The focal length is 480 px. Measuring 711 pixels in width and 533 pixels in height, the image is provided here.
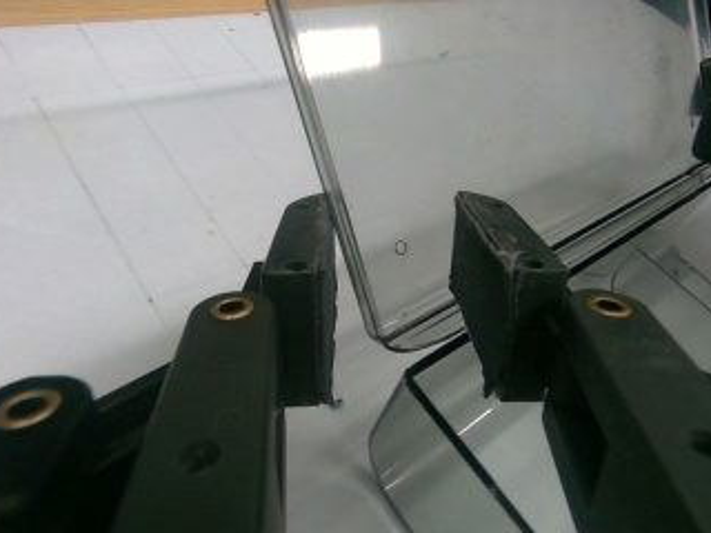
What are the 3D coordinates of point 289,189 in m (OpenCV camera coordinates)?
(-0.025, -0.030, 0.187)

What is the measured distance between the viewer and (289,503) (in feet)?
0.37

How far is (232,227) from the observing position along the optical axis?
16.5cm

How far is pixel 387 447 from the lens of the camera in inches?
5.07

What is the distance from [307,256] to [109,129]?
0.14 m

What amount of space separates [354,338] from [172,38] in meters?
0.18

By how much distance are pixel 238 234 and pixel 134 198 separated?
0.119 feet

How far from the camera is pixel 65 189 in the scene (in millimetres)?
156

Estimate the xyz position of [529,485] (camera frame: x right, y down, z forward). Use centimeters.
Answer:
(4.9, 6.1, 13.3)

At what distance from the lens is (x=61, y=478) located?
5.0 centimetres

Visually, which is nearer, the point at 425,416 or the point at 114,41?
the point at 425,416

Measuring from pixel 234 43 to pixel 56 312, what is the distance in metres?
0.17

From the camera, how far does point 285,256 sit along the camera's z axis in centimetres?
8.1

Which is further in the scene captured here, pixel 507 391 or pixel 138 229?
pixel 138 229

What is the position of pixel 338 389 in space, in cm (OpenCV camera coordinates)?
(-0.5, 3.5, 13.7)

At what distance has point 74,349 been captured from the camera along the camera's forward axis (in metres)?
0.12

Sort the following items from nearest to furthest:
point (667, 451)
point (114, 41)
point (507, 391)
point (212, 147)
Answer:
point (667, 451) → point (507, 391) → point (212, 147) → point (114, 41)

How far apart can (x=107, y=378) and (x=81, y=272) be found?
35mm

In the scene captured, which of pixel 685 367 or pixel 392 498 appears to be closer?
pixel 685 367

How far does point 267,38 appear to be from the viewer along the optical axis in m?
0.26

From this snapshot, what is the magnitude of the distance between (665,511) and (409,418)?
3.69 inches

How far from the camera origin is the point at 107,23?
22.8cm

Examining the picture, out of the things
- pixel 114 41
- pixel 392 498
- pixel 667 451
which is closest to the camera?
pixel 667 451
